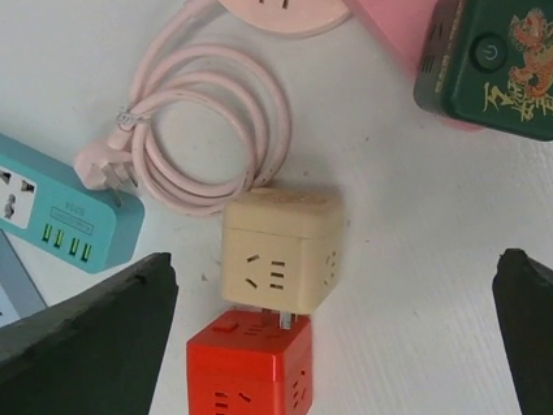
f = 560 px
If the left and right halves of the photo were swapped, would the dark green cube plug end up in the left half?

yes

Taking the gripper as zero, is the dark green cube plug's sideways error toward the camera's left or right?

right

